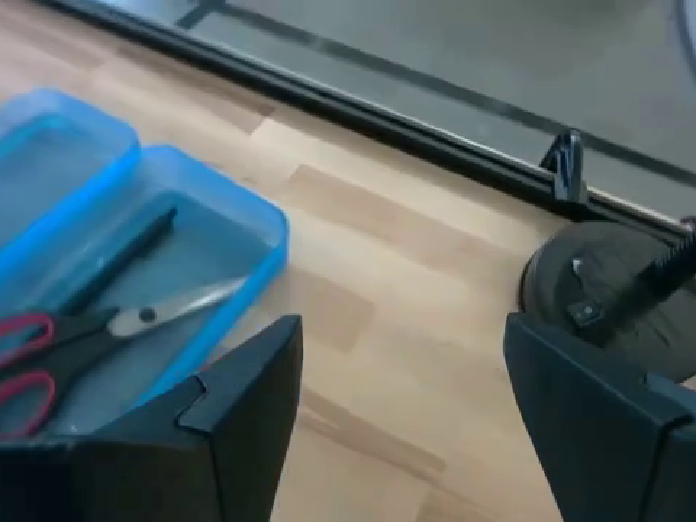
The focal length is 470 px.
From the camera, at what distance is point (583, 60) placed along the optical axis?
2.00 meters

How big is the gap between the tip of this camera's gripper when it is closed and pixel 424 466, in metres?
0.20

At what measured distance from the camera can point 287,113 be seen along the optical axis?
426mm

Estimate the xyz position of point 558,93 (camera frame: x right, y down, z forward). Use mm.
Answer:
(862, -684, 1881)

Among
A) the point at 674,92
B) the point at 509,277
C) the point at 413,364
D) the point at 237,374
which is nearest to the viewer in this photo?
the point at 237,374

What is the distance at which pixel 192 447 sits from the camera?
54 mm

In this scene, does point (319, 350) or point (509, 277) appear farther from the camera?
point (509, 277)

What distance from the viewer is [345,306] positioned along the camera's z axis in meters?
0.33

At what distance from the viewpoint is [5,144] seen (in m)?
0.40

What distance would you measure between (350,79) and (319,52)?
7.72 inches

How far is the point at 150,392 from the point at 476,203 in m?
0.27

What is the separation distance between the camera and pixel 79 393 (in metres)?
0.29

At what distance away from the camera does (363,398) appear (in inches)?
11.75

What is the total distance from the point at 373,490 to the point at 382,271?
145mm

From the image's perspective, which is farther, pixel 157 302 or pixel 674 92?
pixel 674 92

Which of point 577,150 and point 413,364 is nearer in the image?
point 413,364

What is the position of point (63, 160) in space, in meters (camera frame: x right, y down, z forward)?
(-0.232, -0.082, 0.394)

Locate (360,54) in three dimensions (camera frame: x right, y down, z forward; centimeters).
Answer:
(5.2, -85.4, 194.7)

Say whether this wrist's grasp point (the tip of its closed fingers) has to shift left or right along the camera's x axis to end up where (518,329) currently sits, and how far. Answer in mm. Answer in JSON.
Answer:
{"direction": "right", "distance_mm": 21}

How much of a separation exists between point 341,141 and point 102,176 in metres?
0.19

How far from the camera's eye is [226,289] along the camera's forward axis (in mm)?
326

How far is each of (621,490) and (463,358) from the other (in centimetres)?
25.1

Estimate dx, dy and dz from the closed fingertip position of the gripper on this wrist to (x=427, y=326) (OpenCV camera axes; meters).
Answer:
(0.039, 0.027, 0.215)

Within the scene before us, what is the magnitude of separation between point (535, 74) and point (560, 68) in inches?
4.93

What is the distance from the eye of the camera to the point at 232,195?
347 mm

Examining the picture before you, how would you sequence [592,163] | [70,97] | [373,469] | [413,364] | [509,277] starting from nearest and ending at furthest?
[373,469], [413,364], [509,277], [70,97], [592,163]

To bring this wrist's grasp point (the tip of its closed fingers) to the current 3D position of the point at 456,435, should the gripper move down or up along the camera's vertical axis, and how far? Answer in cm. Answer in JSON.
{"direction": "down", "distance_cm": 8.9}
